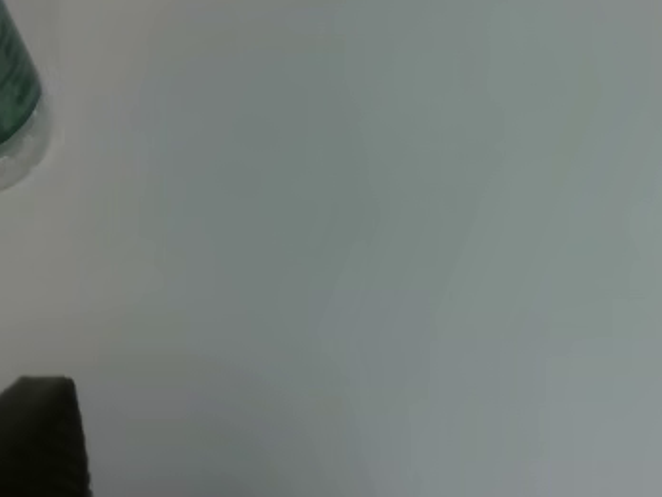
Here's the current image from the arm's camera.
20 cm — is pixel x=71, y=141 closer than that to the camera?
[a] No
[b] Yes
[a] No
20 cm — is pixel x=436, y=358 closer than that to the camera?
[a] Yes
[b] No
[b] No
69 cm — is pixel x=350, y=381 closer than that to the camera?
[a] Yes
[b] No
[a] Yes
